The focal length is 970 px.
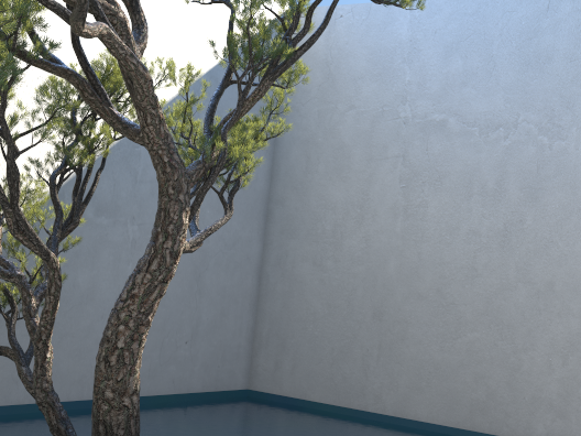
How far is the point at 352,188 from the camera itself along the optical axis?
6616 mm

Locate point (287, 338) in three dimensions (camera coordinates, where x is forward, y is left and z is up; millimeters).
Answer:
(6796, 17, -841)

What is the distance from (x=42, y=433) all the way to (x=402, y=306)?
8.10 ft

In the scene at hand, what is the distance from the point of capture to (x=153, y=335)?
6.15 meters

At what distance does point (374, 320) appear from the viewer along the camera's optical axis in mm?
6405

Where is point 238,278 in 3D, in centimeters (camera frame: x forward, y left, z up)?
(679, 36, -42)

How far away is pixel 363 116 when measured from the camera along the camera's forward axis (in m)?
6.63

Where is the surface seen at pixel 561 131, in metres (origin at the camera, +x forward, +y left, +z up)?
(5.79, -1.64, 0.52)

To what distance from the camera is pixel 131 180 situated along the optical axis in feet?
19.4

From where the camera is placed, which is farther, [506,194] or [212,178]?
[506,194]

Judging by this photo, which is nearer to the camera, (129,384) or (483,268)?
(129,384)

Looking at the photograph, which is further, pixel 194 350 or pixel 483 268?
pixel 194 350

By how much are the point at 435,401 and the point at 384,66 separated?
225cm

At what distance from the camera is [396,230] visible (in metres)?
6.38

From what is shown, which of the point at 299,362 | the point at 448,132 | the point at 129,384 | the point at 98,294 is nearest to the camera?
the point at 129,384

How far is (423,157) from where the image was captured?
20.7 feet

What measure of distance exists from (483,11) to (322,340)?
2424 millimetres

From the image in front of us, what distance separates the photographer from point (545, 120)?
5.86 metres

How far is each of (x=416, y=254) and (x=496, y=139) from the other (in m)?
0.91

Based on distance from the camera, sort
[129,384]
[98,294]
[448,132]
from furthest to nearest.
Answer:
[448,132] > [98,294] > [129,384]

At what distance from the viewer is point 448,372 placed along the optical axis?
605cm

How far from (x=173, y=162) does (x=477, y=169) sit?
9.49 ft

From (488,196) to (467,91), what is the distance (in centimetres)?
70
